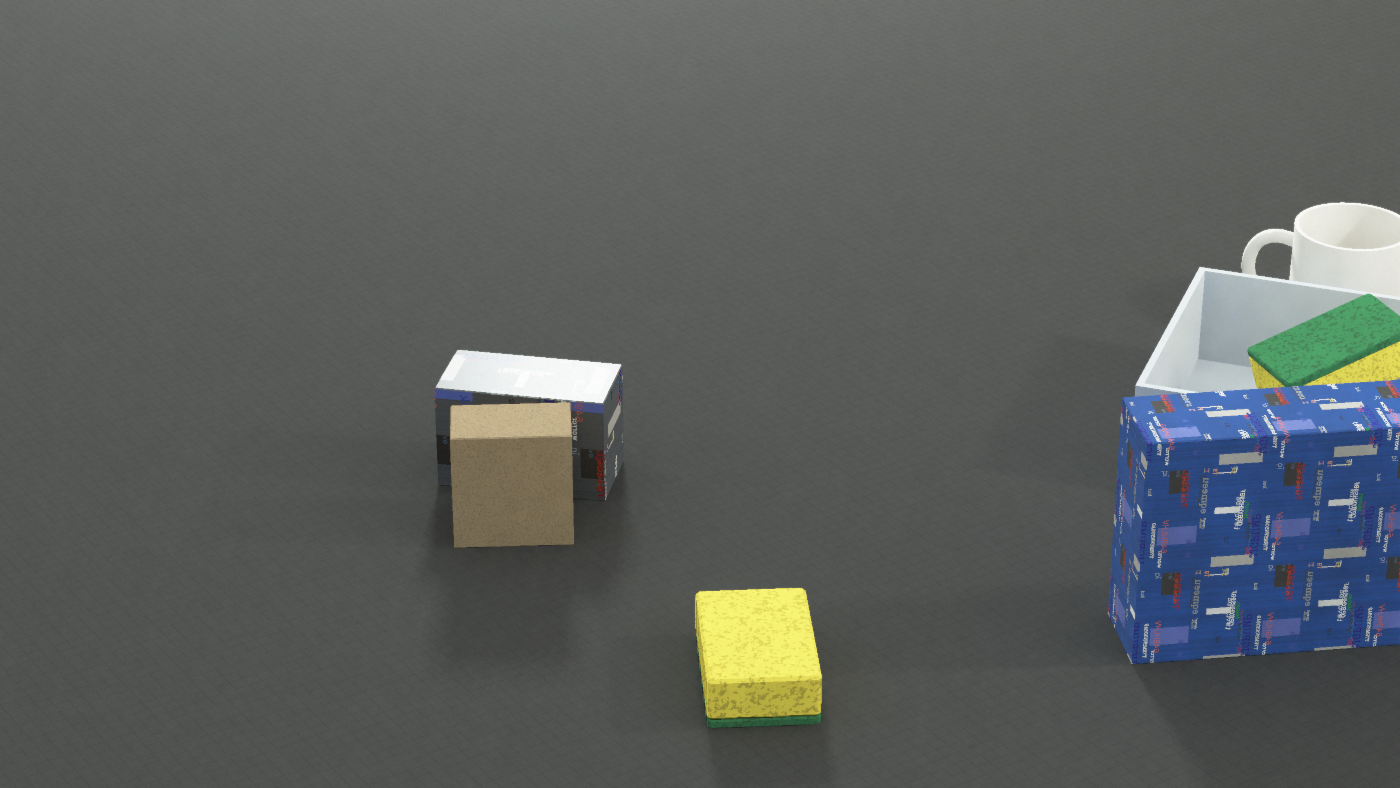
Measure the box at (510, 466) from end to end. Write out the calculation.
True size ≈ 9.4 cm
Edges: (509, 404), (513, 545)
Size in pixels = √((513 - 509)² + (545 - 404)²) = 141 px
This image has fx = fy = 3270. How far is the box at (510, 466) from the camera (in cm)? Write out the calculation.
Depth = focal length · true size / size in pixels = 3270 · 9.4 / 141 = 218.0 cm
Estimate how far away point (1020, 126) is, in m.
2.813
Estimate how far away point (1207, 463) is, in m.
1.985
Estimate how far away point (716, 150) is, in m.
2.767
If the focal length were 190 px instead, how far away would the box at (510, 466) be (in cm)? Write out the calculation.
Depth = focal length · true size / size in pixels = 190 · 9.4 / 141 = 12.7 cm
